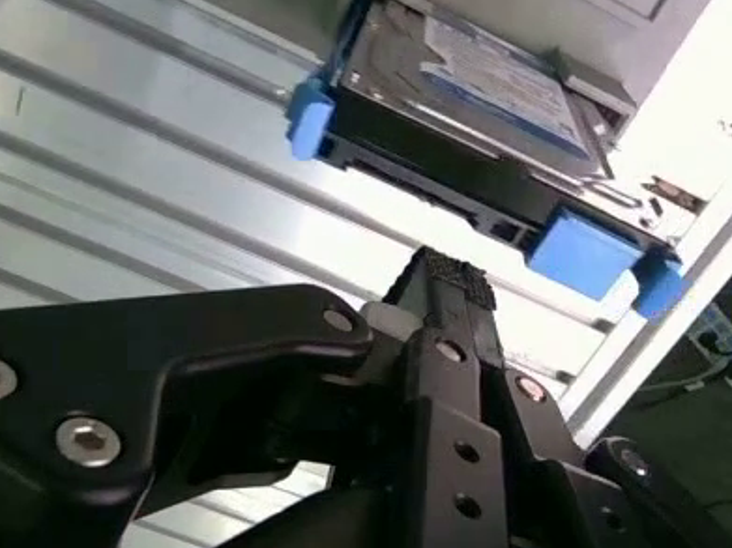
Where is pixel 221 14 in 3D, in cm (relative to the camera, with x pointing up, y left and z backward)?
(11.4, 6.3, -33.7)

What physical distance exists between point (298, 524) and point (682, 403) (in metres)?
1.48

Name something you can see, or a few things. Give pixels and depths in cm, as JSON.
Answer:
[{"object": "disk", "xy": [482, 79], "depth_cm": 25.0}]

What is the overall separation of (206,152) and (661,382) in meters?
1.23

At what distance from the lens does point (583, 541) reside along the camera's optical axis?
0.286 ft

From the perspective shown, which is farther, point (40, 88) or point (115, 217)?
point (115, 217)

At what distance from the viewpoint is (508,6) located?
0.32m

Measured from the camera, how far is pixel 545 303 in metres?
0.40

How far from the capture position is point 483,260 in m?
0.39

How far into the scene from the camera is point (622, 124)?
0.30 m

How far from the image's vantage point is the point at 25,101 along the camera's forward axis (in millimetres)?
363

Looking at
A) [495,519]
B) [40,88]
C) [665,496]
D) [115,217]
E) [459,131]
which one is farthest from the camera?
[115,217]

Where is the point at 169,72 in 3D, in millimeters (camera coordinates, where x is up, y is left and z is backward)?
(92, 90, -351)

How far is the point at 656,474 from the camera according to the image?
11.7 centimetres

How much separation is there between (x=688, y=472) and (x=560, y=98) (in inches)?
56.18

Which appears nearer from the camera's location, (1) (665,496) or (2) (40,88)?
(1) (665,496)

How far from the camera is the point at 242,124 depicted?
361 mm

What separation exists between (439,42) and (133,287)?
22.7 centimetres
